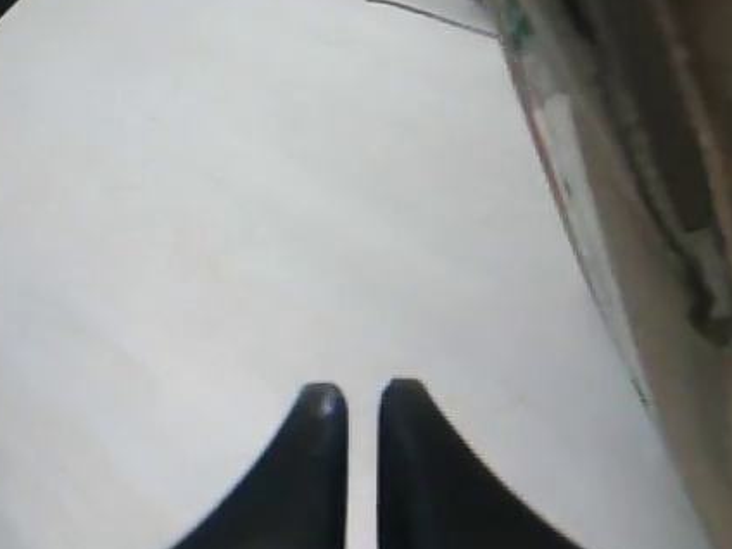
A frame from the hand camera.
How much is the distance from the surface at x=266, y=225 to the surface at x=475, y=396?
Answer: 127 mm.
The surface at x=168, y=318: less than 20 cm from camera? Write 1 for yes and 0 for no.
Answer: 0
